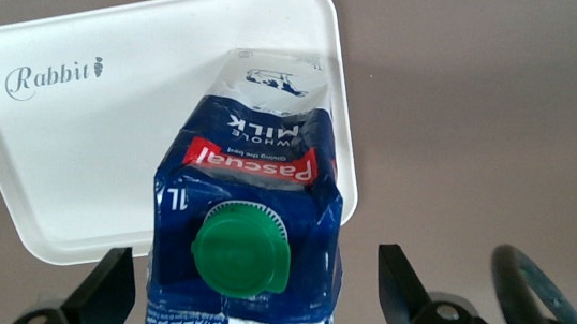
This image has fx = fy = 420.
the white tray compared to the green cap, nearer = the green cap
the green cap - width = 33 mm
